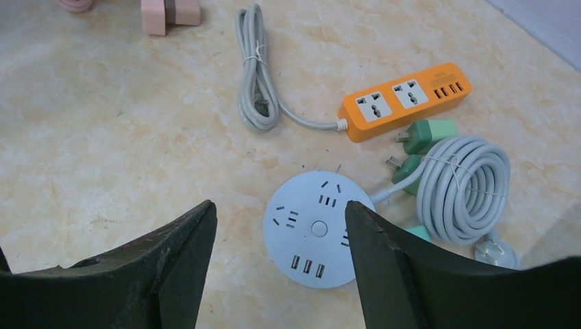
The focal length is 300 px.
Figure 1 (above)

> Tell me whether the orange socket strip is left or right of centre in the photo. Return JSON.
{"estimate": "right"}
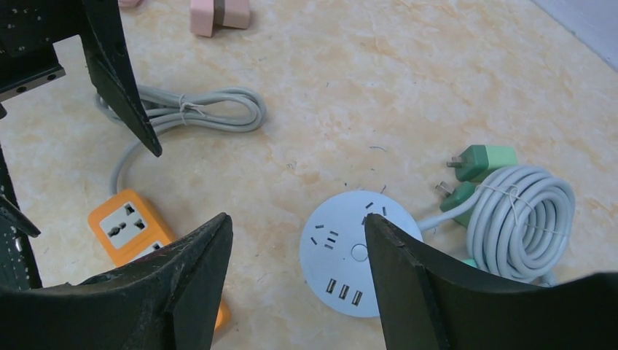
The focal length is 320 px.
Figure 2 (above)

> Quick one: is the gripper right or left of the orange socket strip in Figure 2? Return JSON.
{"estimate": "right"}
